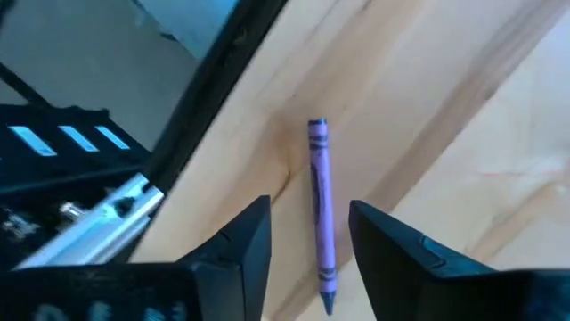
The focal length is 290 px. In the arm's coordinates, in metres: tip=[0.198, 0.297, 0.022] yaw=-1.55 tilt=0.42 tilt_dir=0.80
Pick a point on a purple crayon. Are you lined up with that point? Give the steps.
Purple crayon: pixel (320, 214)
Spot straight below the gripper: (330, 197)
Offset right in the picture ≈ -0.005 m
Offset up in the picture ≈ -0.008 m
Picture right, in the arm's axes = (cos(yaw), sin(yaw)) = (cos(-1.55), sin(-1.55)) = (0.021, -1.000)
Picture up, in the arm's axes = (-sin(yaw), cos(yaw)) = (1.000, 0.021)
Move = offset right × picture right + offset up × picture up = -0.005 × (0.021, -1.000) + (-0.008) × (1.000, 0.021) = (-0.008, 0.005) m
Goal = tip + move = (0.198, 0.297) + (-0.008, 0.005) = (0.190, 0.302) m
Length of the move = √((-0.008)² + 0.005²) = 0.009 m
Lined up (within 0.02 m)? 0.009 < 0.02, so yes
